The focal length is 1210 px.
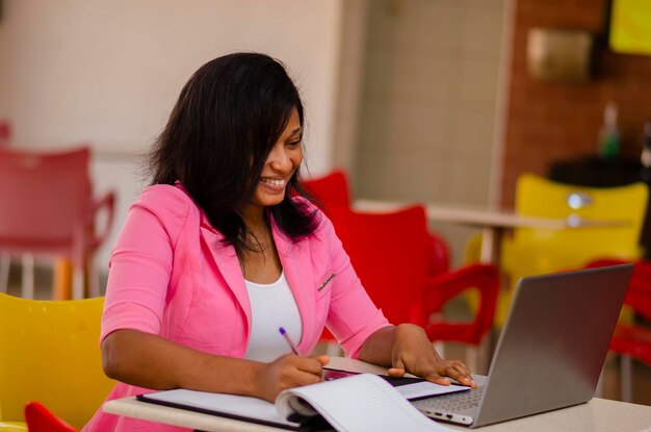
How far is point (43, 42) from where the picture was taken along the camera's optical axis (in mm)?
8539

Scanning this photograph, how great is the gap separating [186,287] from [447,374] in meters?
0.49

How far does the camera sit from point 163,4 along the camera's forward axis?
27.5 ft

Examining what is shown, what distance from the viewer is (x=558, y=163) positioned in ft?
25.8

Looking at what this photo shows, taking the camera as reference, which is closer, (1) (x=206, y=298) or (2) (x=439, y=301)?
(1) (x=206, y=298)

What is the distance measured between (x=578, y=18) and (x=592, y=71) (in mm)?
368

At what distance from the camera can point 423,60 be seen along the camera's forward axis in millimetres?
8492

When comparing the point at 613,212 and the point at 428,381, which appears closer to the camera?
the point at 428,381

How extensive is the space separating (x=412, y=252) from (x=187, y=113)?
2.00 metres

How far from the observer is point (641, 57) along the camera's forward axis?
7.90 meters

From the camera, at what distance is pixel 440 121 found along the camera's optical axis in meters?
8.55

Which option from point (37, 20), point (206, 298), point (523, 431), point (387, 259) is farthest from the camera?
point (37, 20)

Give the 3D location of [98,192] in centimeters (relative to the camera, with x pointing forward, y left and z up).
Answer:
(859, 161, 17)

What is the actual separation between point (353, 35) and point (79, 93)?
2.02 m

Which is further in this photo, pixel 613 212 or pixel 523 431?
pixel 613 212

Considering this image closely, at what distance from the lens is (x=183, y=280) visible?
2182 millimetres

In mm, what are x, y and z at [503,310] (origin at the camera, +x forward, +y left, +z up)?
(5234, -769, -408)

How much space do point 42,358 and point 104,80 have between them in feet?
20.7

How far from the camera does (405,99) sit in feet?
27.9

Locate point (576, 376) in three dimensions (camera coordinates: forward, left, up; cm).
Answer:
(201, -42, -27)

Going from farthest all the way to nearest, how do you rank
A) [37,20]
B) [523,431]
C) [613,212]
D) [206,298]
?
1. [37,20]
2. [613,212]
3. [206,298]
4. [523,431]

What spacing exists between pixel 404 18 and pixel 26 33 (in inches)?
104

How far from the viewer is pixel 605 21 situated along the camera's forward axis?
7.88 metres
